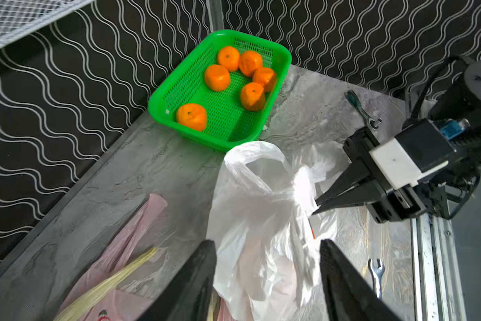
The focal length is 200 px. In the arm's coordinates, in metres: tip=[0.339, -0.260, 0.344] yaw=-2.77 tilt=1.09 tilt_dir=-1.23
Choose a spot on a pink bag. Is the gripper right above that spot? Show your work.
Pink bag: pixel (122, 306)
Where the gripper would land: (263, 273)
Offset right in the picture ≈ -0.231 m
Offset up in the picture ≈ -0.033 m
Picture right, in the arm's axes = (cos(yaw), sin(yaw)) = (cos(-2.77), sin(-2.77)) = (-0.932, -0.363)
Picture up, in the arm's axes = (-sin(yaw), cos(yaw)) = (0.363, -0.932)
Move = offset right × picture right + offset up × picture up = -0.231 × (-0.932, -0.363) + (-0.033) × (0.363, -0.932) = (0.203, 0.115) m
New position = tip + move = (0.339, -0.260) + (0.203, 0.115) = (0.542, -0.145) m
Length of the move = √(0.203² + 0.115²) = 0.233 m
Lined up (within 0.02 m)? 0.233 ≥ 0.02, so no
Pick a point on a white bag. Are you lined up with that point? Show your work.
White bag: pixel (266, 267)
Where the gripper would land: (263, 273)
Offset right in the picture ≈ 0.004 m
Offset up in the picture ≈ 0.005 m
Picture right, in the arm's axes = (cos(yaw), sin(yaw)) = (cos(-2.77), sin(-2.77)) = (-0.932, -0.363)
Picture up, in the arm's axes = (-sin(yaw), cos(yaw)) = (0.363, -0.932)
Move = offset right × picture right + offset up × picture up = 0.004 × (-0.932, -0.363) + 0.005 × (0.363, -0.932) = (-0.002, -0.006) m
New position = tip + move = (0.339, -0.260) + (-0.002, -0.006) = (0.337, -0.266) m
Length of the move = √((-0.002)² + (-0.006)²) = 0.006 m
Lined up (within 0.02 m)? 0.006 < 0.02, so yes
